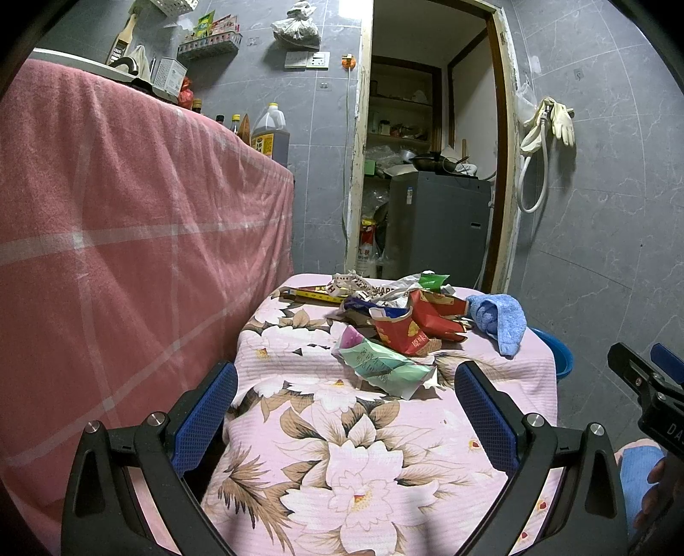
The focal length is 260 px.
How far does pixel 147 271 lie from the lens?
0.513 feet

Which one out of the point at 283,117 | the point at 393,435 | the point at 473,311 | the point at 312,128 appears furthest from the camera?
the point at 312,128

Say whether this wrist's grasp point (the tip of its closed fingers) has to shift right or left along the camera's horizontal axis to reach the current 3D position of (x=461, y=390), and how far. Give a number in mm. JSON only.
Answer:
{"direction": "right", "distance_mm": 52}

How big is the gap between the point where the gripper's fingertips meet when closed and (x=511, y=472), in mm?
96

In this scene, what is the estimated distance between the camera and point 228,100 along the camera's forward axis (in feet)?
2.49

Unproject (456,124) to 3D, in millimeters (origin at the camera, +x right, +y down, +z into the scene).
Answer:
(924, -1341, 1694)

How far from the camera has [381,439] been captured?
185 mm

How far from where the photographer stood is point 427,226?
4.399 ft

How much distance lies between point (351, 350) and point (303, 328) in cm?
9.3

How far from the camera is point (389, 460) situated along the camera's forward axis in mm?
164

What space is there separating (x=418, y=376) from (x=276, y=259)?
479mm

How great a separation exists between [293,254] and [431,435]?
0.87 meters

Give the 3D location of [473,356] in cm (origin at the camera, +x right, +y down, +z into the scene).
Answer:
(15.5, 8.2, 27.9)

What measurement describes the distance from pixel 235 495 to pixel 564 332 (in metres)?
1.13

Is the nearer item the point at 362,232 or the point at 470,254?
the point at 470,254

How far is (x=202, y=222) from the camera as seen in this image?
23.8cm

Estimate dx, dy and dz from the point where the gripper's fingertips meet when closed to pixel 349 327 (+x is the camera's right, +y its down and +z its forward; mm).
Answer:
(6, 7, 143)

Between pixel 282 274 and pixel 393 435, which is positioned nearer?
pixel 393 435

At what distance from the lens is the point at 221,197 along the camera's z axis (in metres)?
0.28

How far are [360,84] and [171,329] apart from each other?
1.03m

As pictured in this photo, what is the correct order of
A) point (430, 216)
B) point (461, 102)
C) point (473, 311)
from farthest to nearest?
point (461, 102)
point (430, 216)
point (473, 311)

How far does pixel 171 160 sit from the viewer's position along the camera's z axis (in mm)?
164

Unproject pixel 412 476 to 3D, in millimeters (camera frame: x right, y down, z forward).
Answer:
(50, 135, 147)

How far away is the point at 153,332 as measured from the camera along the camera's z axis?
170 mm

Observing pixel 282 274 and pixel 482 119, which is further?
pixel 482 119

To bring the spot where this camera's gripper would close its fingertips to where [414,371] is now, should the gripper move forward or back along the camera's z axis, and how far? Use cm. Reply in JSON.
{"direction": "forward", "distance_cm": 10.3}

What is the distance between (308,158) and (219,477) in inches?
37.58
